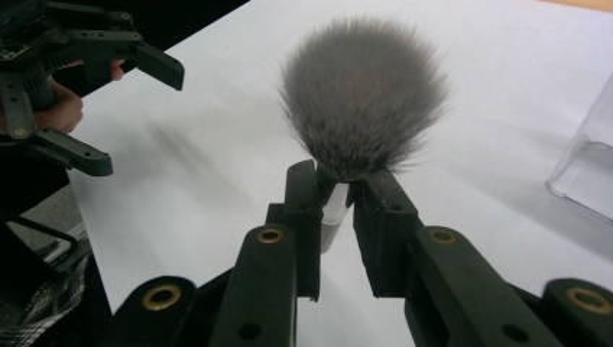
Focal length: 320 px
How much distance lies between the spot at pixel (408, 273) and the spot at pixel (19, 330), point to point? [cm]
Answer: About 33.7 cm apart.
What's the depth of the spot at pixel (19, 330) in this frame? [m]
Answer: Maybe 0.260 m.
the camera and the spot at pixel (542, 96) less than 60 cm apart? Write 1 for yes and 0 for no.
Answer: 1
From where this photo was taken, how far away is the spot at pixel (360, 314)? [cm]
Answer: Close to 19.3 cm.
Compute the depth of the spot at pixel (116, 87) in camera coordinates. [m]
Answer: Approximately 0.438 m.
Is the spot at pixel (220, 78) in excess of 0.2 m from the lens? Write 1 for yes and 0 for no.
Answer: 1
